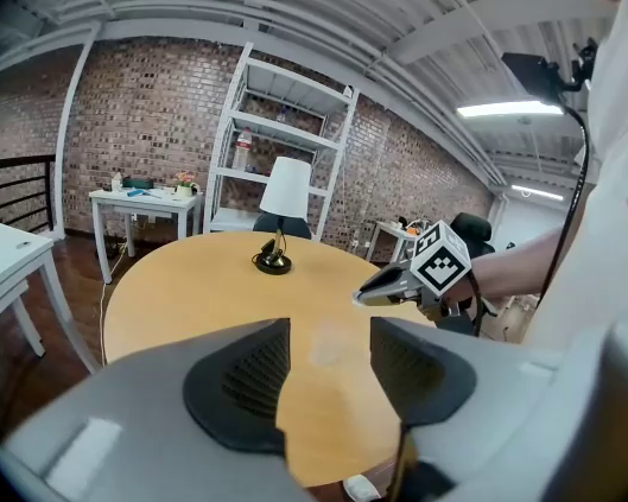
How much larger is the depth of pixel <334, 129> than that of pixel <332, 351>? Approx. 1.57 metres
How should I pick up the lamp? Grip it by its thin stem or base and keep it upright, without squeezing the shade.
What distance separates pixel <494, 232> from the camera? Approx. 4.03 metres
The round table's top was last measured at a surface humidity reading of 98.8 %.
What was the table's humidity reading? 98.8 %
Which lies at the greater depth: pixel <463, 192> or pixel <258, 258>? Pixel <463, 192>
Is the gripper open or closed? It's open.
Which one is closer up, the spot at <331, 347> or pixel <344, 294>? The spot at <331, 347>
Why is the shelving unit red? It isn't red; it's white.
